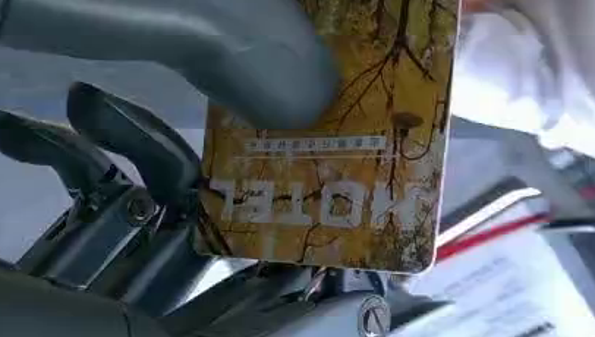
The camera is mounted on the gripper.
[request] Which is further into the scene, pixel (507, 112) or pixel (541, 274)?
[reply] Pixel (541, 274), it's more distant.
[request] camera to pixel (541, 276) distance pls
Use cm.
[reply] Roughly 431.3cm.
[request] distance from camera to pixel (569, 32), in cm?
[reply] Approximately 62.2cm.
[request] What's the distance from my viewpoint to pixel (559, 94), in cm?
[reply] Depth: 62.2cm.
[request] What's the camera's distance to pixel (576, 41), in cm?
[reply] Around 61.5cm.
